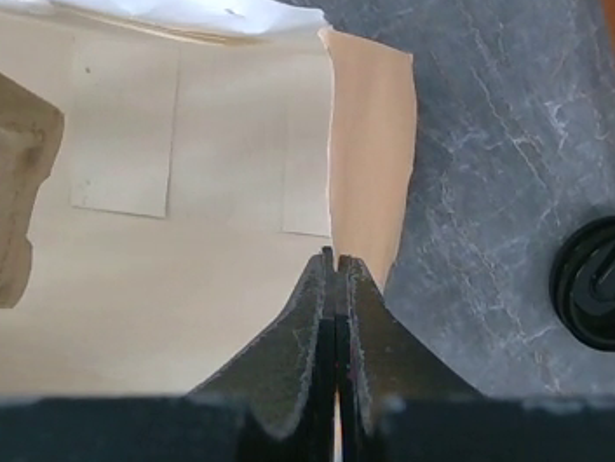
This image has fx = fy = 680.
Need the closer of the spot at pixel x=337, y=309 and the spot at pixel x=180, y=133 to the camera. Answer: The spot at pixel x=337, y=309.
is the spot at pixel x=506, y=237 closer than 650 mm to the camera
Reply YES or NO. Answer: YES.
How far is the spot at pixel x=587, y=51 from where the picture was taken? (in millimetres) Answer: About 433 mm.
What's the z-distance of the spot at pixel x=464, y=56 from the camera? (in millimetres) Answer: About 431 mm.
